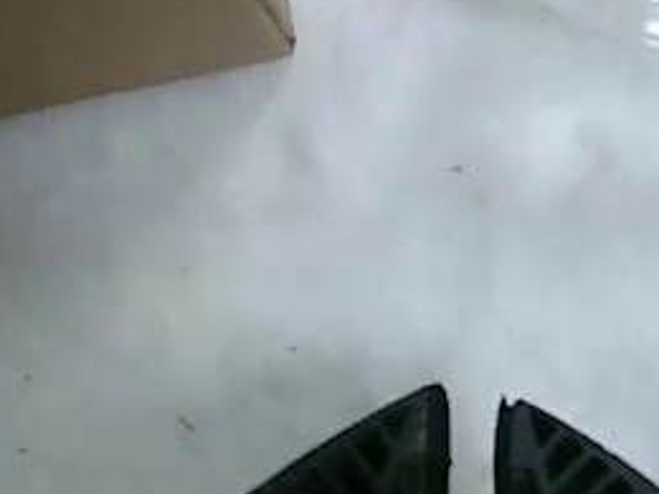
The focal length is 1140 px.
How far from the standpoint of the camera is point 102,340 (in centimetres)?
19.5

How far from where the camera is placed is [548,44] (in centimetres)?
19.6

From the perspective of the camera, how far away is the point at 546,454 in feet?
0.417

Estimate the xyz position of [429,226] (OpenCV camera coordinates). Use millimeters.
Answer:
(16, -3, 190)

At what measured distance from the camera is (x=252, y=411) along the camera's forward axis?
0.189m

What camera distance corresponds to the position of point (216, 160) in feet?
0.646

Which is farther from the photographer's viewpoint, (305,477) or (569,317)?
(569,317)

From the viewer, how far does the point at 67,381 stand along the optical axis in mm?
194

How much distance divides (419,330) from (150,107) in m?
0.058

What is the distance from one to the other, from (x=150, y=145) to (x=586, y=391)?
0.083 m

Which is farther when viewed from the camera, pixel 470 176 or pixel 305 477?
pixel 470 176

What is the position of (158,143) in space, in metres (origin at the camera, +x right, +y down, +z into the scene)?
(-0.028, -0.017, 0.199)

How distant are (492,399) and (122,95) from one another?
7.9cm

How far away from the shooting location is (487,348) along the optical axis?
0.185m

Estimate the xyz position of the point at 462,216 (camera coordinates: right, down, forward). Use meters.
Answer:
(0.022, -0.005, 0.189)

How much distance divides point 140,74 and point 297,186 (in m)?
0.030

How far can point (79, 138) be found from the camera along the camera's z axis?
0.658 ft

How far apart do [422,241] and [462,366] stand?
0.022 metres

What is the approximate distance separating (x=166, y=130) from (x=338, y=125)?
2.8cm

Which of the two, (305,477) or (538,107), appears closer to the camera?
(305,477)

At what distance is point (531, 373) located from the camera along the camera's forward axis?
0.183m
